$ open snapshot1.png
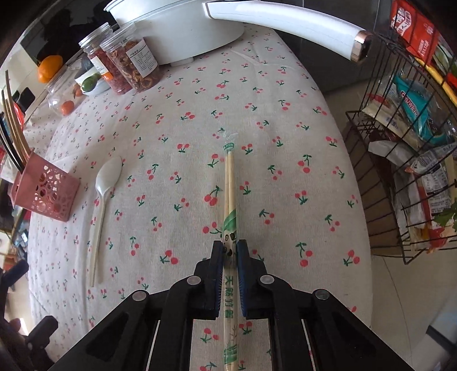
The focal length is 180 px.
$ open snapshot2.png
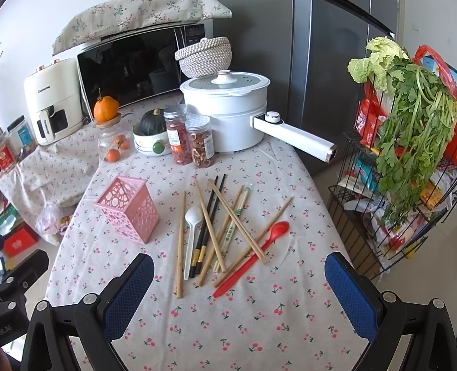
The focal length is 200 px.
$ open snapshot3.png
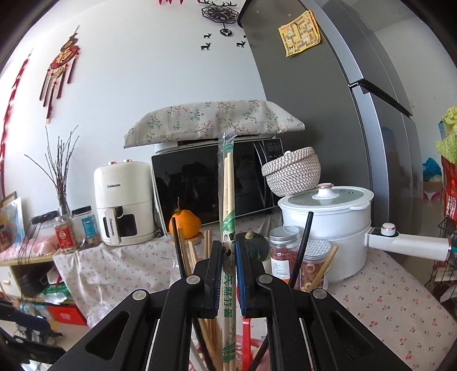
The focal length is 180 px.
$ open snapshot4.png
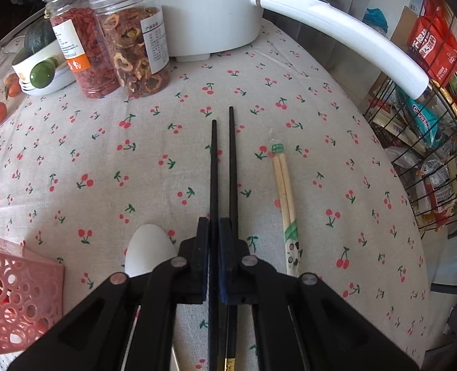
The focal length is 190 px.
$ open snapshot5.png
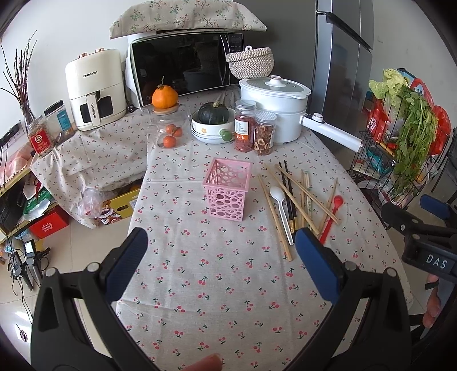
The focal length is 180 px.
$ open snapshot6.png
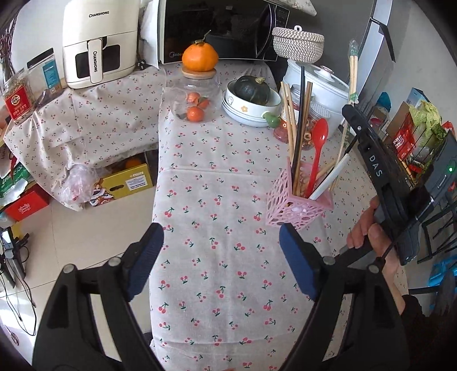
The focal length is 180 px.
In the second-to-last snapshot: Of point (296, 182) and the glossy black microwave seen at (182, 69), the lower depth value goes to point (296, 182).
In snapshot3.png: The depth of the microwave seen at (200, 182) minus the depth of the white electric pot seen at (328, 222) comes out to 24.9 cm.
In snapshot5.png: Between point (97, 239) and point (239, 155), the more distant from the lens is point (97, 239).
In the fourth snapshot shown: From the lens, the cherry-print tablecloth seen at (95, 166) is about 13.2 cm away.
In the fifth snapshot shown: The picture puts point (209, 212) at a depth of 34.8 cm.
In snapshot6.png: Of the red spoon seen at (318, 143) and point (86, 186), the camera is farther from point (86, 186).
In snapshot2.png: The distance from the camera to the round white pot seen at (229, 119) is 45.8 cm.
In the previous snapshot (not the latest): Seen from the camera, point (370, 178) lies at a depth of 45.9 cm.
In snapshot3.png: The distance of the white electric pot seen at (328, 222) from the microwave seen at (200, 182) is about 37.7 cm.
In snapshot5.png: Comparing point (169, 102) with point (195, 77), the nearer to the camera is point (169, 102).
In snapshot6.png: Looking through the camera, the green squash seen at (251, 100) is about 39.7 cm away.
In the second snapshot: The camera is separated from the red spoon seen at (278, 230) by 34.6 cm.
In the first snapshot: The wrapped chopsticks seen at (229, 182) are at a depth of 14.3 cm.
